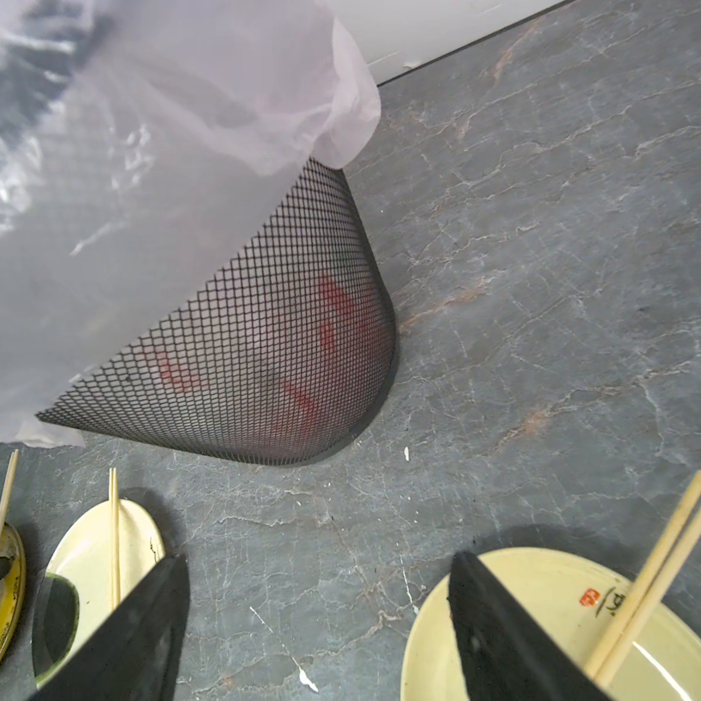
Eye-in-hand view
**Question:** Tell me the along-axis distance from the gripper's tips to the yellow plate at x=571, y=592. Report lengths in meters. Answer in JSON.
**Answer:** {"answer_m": 0.069}

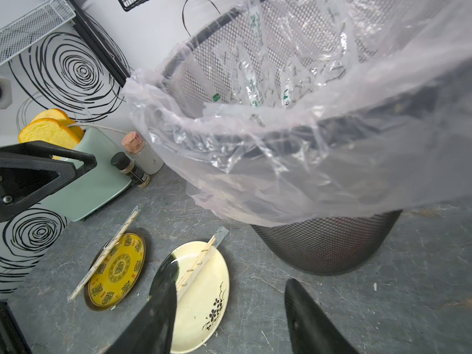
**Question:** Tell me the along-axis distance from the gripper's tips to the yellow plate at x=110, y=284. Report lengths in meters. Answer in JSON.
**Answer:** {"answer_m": 0.207}

